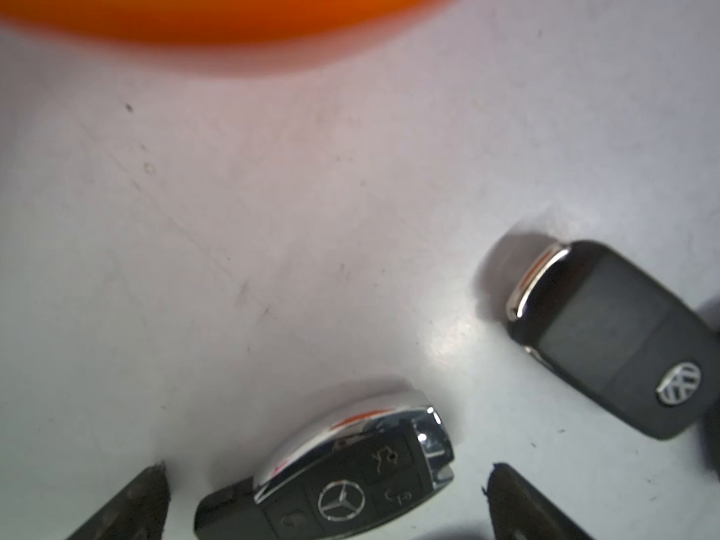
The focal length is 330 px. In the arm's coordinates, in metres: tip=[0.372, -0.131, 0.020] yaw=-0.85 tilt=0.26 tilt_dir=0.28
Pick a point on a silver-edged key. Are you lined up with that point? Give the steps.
Silver-edged key: at (338, 484)
Where the gripper would land: (318, 477)
Offset right in the image ≈ 0.005 m
Offset up in the image ≈ 0.002 m
Image right, in the arm's axes = (cos(yaw), sin(yaw)) = (cos(-0.85), sin(-0.85)) = (0.660, -0.751)
Image up, in the arm's axes = (-sin(yaw), cos(yaw)) = (0.751, 0.660)
Move = offset right × image right + offset up × image up = 0.005 × (0.660, -0.751) + 0.002 × (0.751, 0.660) = (0.005, -0.002) m
New position = tip + move = (0.372, -0.131) + (0.005, -0.002) = (0.377, -0.133) m
Distance to move = √(0.005² + (-0.002)²) = 0.005 m
Lined up (within 0.02 m)? 0.005 < 0.02, so yes
